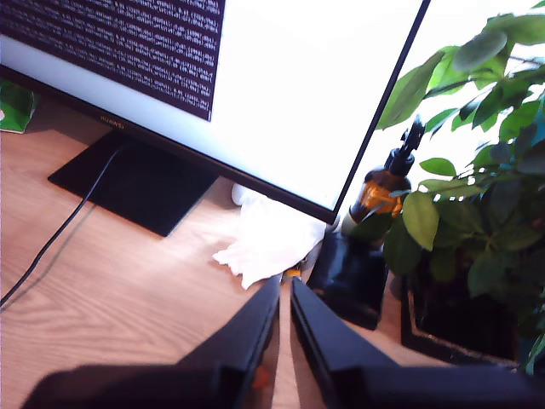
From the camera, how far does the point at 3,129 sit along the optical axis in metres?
0.57

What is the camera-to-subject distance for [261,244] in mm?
480

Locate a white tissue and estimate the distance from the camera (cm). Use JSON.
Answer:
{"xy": [268, 239], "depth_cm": 47.8}

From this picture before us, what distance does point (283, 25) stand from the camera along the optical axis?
314mm

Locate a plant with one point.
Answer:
[477, 170]

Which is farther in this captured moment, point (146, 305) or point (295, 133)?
point (146, 305)

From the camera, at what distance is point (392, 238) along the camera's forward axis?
1.298ft

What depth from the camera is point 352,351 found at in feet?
0.27

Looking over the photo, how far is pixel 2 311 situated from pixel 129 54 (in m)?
0.29

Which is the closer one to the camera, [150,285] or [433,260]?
[433,260]

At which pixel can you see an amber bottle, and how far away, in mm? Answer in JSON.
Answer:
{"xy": [383, 192], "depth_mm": 468}

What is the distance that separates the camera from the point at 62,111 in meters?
0.63

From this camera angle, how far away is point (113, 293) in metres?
0.43

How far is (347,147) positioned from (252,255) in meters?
0.19

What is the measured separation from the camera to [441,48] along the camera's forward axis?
1.050ft

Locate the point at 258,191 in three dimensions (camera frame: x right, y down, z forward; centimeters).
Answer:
(-2.1, -1.5, 42.7)

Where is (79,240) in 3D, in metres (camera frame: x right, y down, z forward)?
(-0.239, 0.044, 0.471)

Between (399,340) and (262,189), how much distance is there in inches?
9.51

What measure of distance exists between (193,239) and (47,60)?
0.27 metres

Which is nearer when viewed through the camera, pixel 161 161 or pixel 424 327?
pixel 424 327
